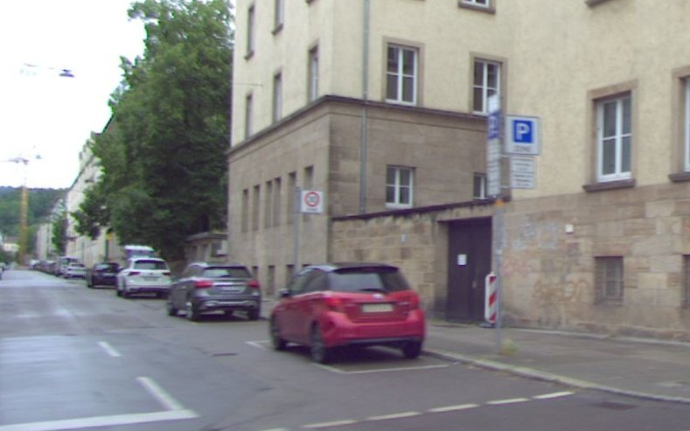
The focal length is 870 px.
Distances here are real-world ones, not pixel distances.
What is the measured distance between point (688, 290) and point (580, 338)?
2.19 m

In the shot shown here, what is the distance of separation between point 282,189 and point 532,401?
25.6 m

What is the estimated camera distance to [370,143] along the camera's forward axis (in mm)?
29406

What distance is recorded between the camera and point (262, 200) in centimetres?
3679

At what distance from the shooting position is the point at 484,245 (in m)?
21.3

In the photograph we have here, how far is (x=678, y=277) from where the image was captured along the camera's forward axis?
15.0m

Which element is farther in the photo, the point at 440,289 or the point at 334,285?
the point at 440,289

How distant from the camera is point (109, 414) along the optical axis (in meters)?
9.15

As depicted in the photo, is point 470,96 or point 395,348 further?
point 470,96

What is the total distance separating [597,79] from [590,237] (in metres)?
3.14

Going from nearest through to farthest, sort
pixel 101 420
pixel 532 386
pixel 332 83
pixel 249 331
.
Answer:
pixel 101 420
pixel 532 386
pixel 249 331
pixel 332 83

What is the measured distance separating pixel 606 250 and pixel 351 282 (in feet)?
20.5

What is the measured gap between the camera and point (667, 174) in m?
15.4

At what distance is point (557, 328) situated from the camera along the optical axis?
18079mm

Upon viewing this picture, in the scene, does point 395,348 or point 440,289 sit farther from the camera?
point 440,289

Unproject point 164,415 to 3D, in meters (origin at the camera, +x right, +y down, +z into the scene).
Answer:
(-1.71, 1.89, 8.94)

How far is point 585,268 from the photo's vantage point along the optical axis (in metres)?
17.4

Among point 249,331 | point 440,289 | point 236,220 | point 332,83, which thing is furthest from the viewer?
point 236,220

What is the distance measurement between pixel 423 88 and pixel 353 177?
395 centimetres

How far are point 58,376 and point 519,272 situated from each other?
34.4ft

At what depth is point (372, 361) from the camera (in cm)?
1291

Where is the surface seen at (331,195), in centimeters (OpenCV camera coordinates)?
(-37, -62, 2889)

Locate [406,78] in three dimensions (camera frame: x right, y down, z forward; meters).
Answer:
(2.28, -4.85, 32.28)
